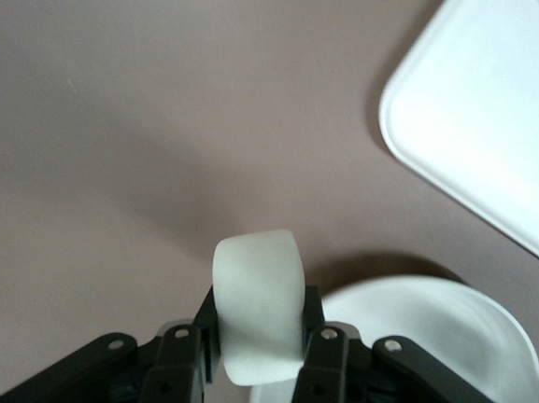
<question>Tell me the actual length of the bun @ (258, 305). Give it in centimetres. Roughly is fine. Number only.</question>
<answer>6</answer>
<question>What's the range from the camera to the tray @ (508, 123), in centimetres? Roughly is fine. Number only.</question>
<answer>21</answer>
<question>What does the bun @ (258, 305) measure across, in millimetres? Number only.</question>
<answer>32</answer>
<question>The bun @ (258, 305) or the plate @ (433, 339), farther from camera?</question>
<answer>plate</answer>
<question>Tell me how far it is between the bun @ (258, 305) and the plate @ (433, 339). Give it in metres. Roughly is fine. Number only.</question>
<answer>0.17</answer>
